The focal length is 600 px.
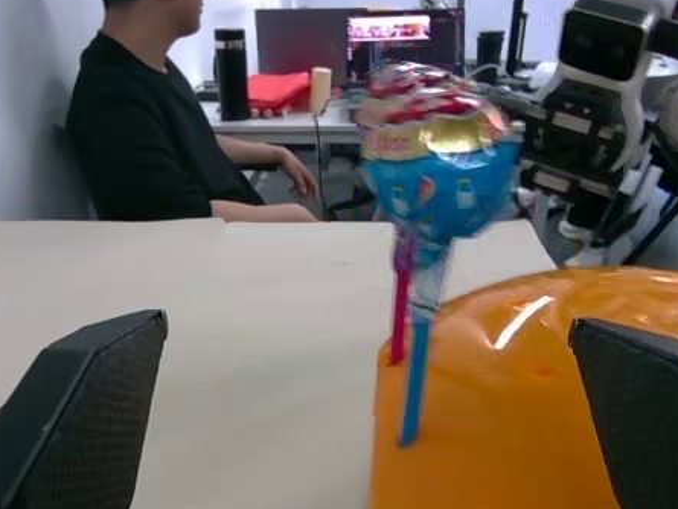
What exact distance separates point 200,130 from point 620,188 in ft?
2.86

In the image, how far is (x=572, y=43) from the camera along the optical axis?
0.33 meters

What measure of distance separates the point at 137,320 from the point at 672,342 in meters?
0.08

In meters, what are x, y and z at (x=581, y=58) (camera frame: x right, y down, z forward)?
(0.129, -0.104, 0.327)

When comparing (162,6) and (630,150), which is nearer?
(630,150)

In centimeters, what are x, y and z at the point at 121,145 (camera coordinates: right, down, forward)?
(-34.5, -17.2, 95.8)

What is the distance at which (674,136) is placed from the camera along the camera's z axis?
15.37 inches

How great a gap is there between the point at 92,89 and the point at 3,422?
1.02 metres

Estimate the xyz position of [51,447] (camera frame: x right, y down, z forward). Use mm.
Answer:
(-30, 20, 61)

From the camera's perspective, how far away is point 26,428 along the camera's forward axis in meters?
0.06

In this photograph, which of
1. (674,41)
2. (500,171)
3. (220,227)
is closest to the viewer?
(500,171)

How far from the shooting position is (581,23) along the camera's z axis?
1.035 ft

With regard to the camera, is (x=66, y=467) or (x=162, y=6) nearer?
(x=66, y=467)

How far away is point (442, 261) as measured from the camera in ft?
0.45

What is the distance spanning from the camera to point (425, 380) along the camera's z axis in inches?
5.56

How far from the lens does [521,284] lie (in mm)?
172

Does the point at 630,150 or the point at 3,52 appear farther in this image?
the point at 3,52

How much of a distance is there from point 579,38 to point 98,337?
0.31 m

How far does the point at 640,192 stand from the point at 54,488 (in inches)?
14.72

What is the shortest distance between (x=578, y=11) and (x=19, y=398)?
1.066 feet

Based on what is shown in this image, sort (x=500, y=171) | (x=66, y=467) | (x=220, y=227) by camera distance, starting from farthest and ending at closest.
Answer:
(x=220, y=227)
(x=500, y=171)
(x=66, y=467)

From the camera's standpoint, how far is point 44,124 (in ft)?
3.20

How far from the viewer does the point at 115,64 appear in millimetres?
987
